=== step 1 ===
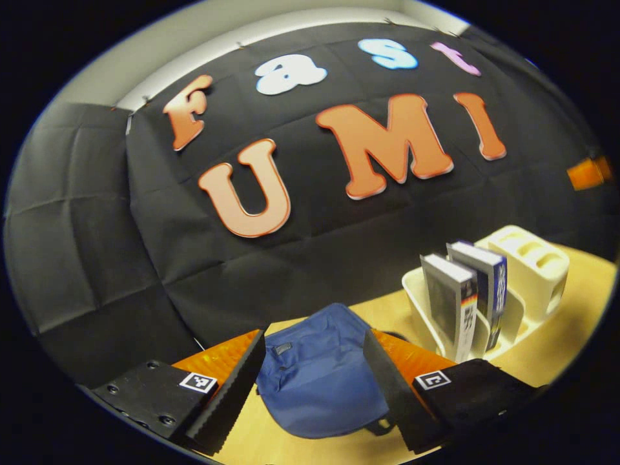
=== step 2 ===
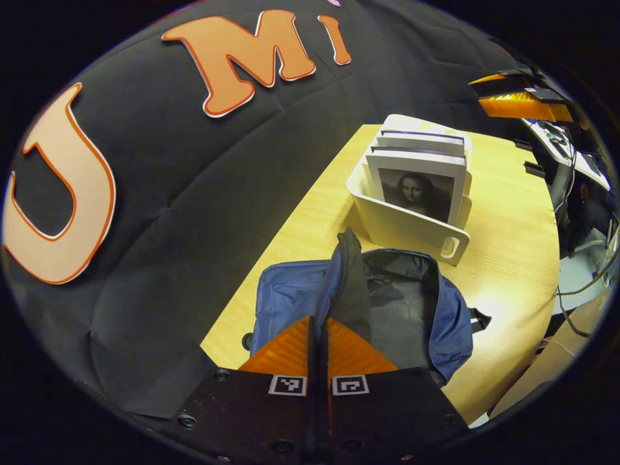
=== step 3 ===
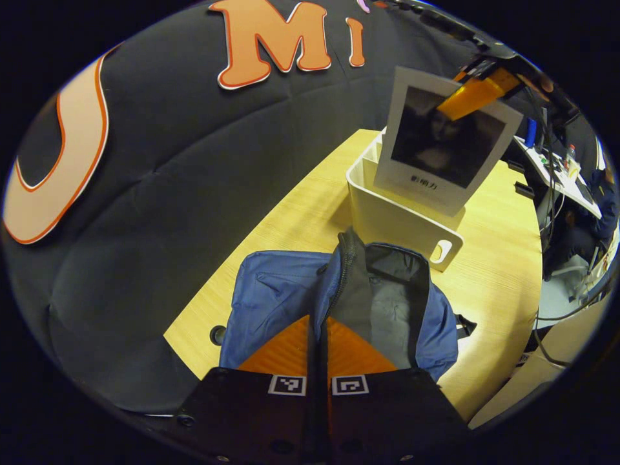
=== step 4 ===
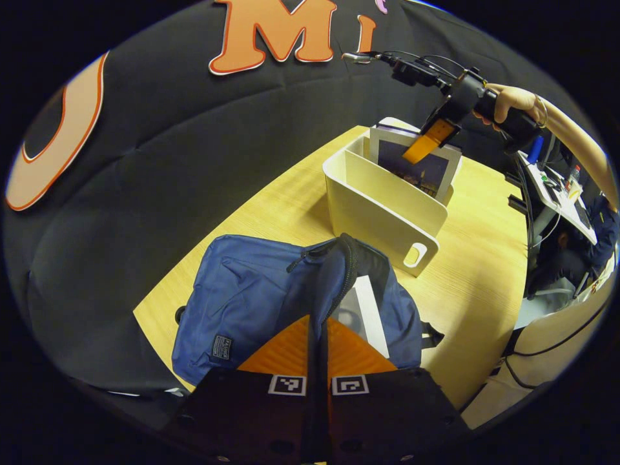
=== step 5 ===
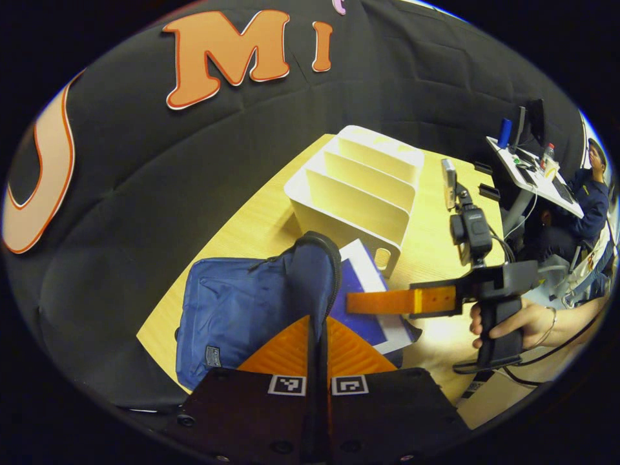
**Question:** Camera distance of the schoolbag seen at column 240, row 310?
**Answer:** approximately 33.1 centimeters

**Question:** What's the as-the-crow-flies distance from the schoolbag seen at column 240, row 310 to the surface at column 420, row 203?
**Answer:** approximately 58.0 centimeters

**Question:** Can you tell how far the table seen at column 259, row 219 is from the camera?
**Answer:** approximately 59.0 centimeters

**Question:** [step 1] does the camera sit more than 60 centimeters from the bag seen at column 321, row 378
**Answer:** no

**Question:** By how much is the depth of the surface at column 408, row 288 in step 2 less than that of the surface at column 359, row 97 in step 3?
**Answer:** 27.7 centimeters

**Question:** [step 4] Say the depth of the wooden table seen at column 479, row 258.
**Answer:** approximately 38.4 centimeters

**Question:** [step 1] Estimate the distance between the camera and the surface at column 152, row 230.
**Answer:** approximately 63.4 centimeters

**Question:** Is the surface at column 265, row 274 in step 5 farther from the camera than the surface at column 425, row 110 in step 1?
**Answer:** no

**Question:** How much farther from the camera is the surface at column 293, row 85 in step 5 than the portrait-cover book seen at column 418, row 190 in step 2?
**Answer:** 12.5 centimeters

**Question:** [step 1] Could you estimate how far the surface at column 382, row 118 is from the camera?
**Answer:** approximately 49.2 centimeters

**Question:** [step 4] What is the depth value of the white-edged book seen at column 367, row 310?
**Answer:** approximately 29.7 centimeters

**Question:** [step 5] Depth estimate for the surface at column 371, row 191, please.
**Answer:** approximately 49.2 centimeters

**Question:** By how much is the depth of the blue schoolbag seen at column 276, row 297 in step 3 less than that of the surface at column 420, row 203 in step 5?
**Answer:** 24.0 centimeters

